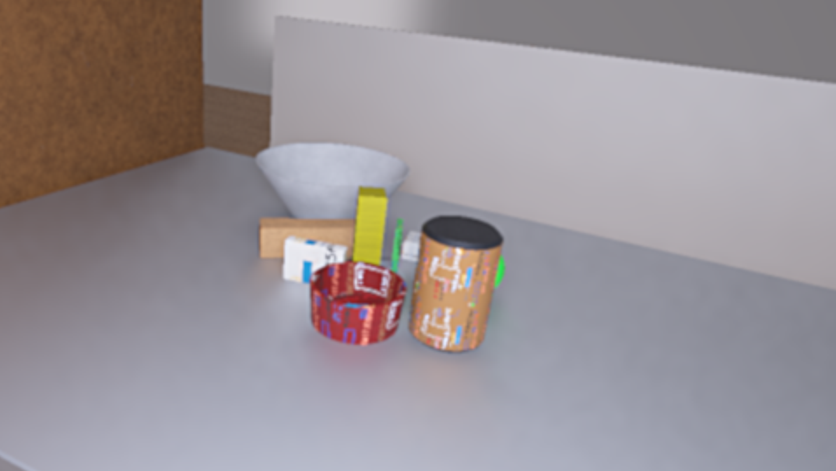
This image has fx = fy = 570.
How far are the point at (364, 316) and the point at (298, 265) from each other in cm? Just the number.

13.5

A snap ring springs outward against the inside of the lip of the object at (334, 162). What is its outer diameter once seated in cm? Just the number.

21.1

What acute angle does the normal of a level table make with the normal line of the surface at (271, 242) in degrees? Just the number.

90

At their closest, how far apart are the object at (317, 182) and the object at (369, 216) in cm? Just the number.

8.1

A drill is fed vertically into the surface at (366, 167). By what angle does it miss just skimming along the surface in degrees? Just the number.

33

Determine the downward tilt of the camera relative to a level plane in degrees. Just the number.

22

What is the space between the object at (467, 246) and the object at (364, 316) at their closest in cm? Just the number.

0.6

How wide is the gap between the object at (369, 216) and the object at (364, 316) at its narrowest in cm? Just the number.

2.6

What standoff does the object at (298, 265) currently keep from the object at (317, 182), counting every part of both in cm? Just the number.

10.8

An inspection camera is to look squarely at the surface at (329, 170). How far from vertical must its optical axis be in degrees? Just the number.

56

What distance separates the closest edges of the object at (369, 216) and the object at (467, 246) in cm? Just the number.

6.9

